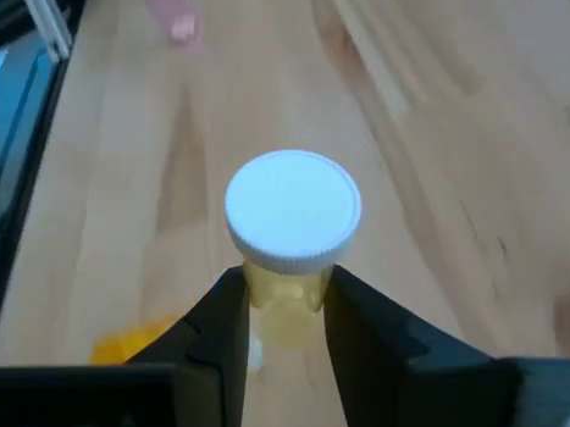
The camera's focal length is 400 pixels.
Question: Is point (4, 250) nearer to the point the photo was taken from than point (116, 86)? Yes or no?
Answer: yes

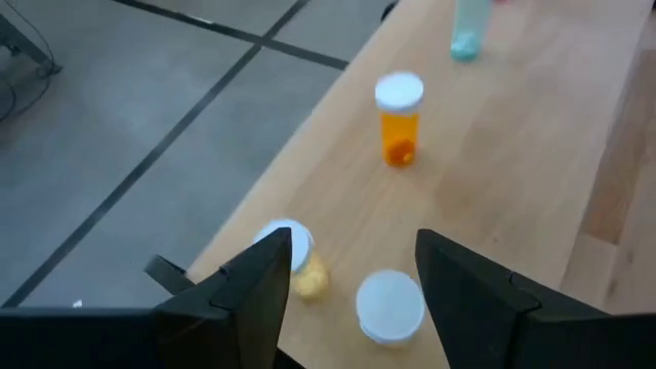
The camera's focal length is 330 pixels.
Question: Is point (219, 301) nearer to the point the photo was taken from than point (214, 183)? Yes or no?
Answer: yes

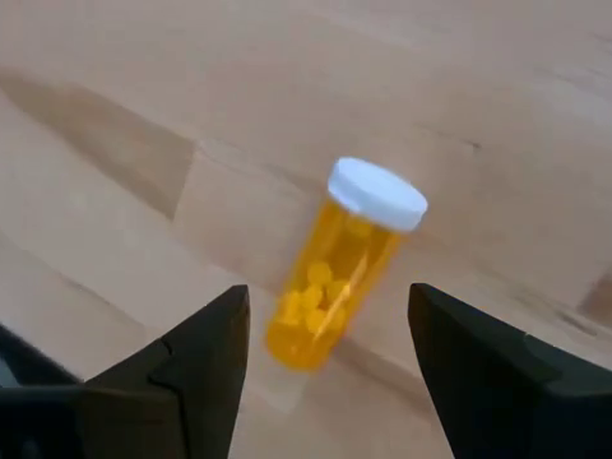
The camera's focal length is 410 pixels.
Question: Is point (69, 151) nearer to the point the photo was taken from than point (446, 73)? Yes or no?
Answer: no

